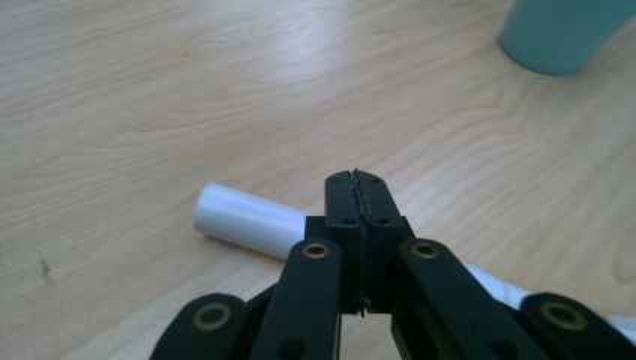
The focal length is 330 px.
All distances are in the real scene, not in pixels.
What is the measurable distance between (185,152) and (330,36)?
5.96 inches

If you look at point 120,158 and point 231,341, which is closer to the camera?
point 231,341

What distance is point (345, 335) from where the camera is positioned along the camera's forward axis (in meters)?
0.15

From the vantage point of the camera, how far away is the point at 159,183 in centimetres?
18.4

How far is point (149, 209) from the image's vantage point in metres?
0.18

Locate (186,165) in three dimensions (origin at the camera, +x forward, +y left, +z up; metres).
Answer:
(0.192, 0.078, 0.009)

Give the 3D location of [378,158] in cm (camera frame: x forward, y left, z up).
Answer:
(20.5, -3.8, 1.4)

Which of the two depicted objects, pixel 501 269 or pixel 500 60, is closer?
pixel 501 269

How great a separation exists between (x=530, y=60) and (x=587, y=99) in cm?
5.1

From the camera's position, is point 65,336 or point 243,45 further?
point 243,45

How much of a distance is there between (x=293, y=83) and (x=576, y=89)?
221 millimetres

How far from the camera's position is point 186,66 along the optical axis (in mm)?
235

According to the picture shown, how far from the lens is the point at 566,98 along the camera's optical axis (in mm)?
246

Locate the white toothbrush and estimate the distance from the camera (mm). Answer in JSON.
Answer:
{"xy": [243, 221], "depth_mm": 155}

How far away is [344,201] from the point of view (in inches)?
3.49

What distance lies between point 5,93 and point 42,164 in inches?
2.75

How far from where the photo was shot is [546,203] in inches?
7.70

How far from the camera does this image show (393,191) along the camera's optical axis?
0.632 feet
